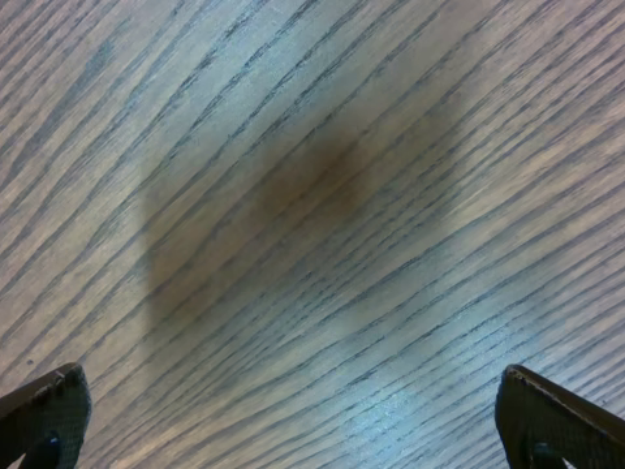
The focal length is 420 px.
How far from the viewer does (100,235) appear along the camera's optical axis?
0.149 meters

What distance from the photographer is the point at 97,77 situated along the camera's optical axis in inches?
5.33

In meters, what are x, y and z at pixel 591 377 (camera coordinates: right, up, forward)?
(0.106, -0.054, 0.166)

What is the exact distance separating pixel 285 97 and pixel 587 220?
0.367 feet

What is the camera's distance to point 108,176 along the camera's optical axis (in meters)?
0.144

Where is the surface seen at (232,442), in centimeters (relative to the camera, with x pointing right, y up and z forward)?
(-3.3, -8.6, 17.3)

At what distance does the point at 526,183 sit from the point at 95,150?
14.8 cm

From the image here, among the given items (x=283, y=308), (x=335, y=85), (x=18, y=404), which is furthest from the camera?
(x=283, y=308)

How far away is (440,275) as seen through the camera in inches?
6.08

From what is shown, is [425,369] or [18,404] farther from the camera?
[425,369]

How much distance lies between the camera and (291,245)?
0.151 m

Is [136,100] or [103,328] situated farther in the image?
[103,328]

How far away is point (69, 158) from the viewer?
5.60 inches

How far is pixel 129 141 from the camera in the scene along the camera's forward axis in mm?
141

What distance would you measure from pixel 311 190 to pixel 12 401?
0.102 meters

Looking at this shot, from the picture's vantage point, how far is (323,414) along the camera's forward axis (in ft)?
0.557

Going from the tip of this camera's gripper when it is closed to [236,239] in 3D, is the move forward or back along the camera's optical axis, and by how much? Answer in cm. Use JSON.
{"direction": "forward", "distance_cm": 5.5}

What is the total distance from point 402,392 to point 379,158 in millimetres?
92

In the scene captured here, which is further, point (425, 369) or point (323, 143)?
point (425, 369)

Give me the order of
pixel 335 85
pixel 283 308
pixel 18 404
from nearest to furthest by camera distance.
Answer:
pixel 18 404
pixel 335 85
pixel 283 308

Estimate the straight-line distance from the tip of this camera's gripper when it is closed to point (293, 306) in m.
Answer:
0.063

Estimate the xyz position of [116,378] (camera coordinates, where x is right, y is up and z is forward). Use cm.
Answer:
(-7.9, -5.8, 16.5)

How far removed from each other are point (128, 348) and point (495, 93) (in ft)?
0.527

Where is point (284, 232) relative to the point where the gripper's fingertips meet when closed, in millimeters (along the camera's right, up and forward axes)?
(-5, 35, 55)

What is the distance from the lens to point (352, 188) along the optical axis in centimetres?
14.6

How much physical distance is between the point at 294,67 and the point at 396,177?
0.162ft

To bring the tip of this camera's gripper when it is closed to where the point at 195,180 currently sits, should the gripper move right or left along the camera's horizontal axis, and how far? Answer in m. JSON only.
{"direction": "left", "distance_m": 0.035}
